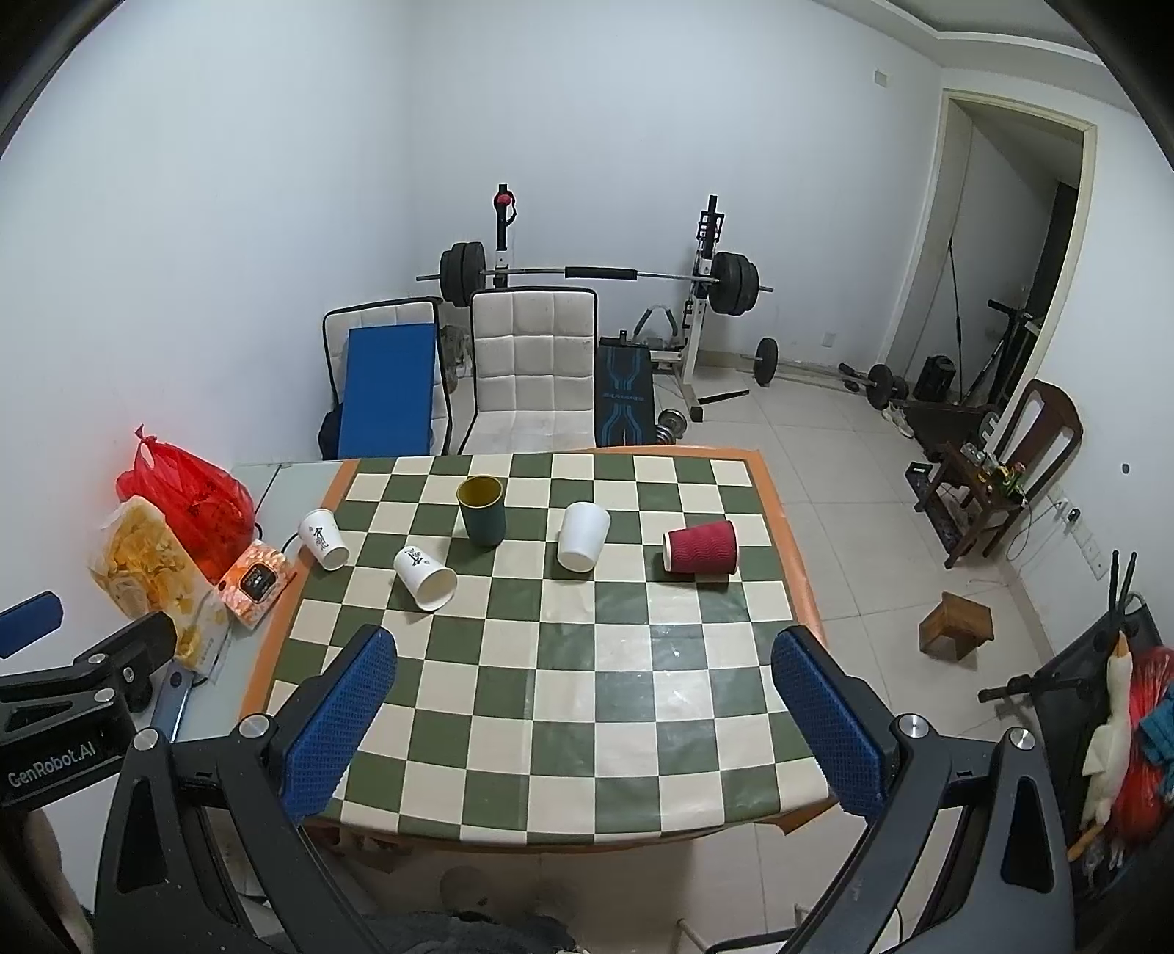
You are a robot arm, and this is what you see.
If the gripper were directly over the red ribbed cup @ (706,548) but should be over the dark green cup @ (478,494), which way should it shift to correct the error, left or right? Return JSON.
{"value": "left"}
From the camera's view, the space between the dark green cup @ (478,494) and the red ribbed cup @ (706,548) lies on which side of the dark green cup @ (478,494), left or right? Return JSON.
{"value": "right"}
